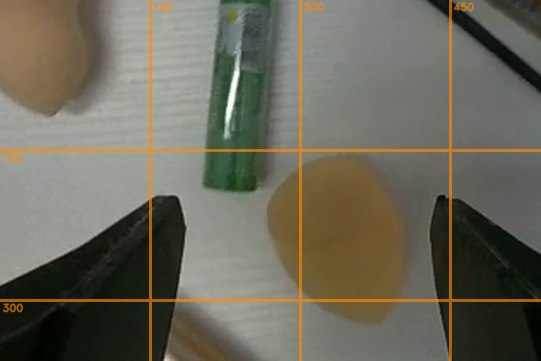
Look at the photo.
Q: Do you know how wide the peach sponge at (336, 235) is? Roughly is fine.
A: Approximately 39 mm.
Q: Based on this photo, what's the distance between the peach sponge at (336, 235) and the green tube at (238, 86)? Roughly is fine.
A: About 57 mm.
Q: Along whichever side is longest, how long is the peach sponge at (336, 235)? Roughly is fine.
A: 57 mm or so.
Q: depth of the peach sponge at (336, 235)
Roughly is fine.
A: Its depth is about 203 mm.
